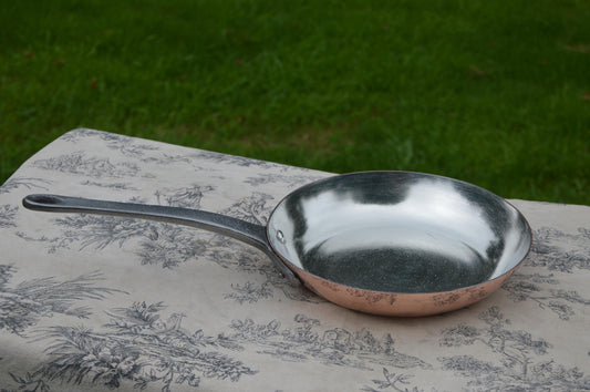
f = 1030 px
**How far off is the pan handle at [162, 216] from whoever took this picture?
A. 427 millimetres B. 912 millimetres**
B

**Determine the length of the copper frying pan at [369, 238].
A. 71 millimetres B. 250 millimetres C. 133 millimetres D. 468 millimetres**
D

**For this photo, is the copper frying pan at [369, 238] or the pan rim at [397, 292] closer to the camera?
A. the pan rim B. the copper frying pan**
A

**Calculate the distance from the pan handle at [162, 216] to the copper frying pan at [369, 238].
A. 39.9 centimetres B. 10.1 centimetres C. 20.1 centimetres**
C

